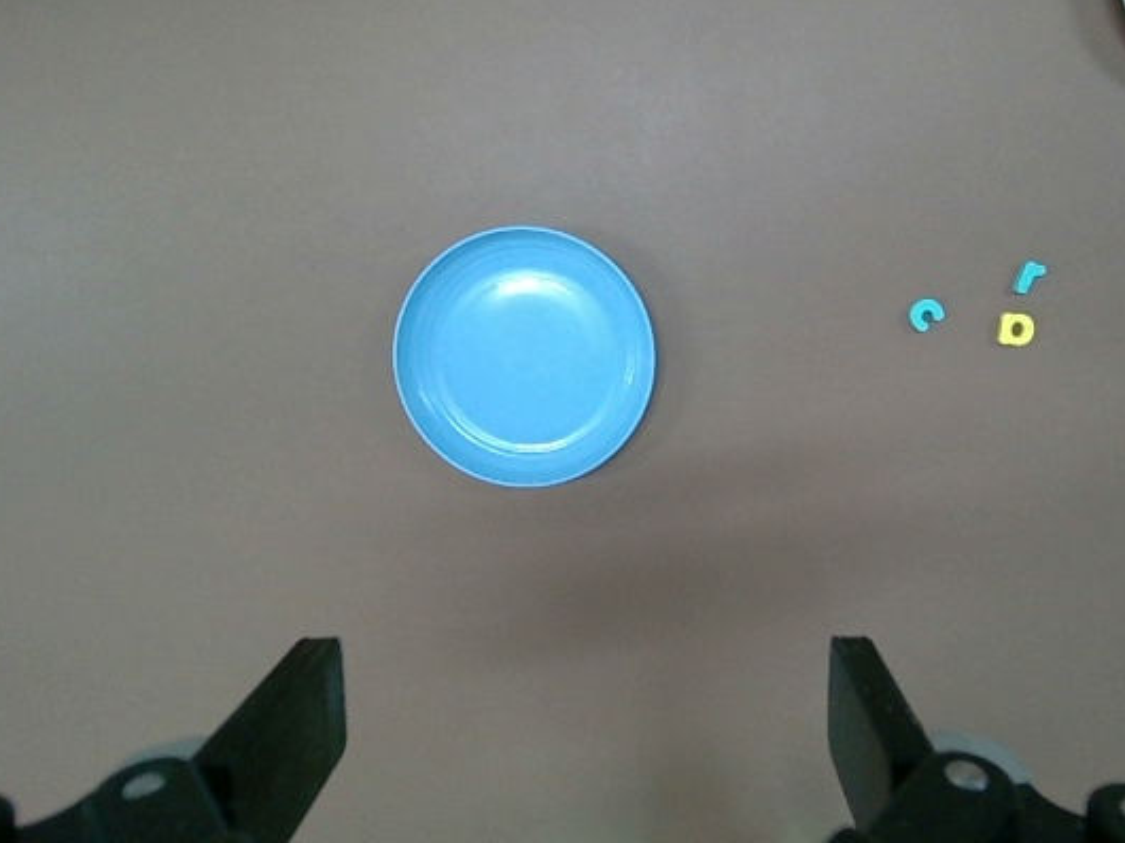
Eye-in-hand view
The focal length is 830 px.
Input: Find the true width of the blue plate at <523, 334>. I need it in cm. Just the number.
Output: 19.9
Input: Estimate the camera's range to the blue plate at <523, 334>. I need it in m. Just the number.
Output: 0.636
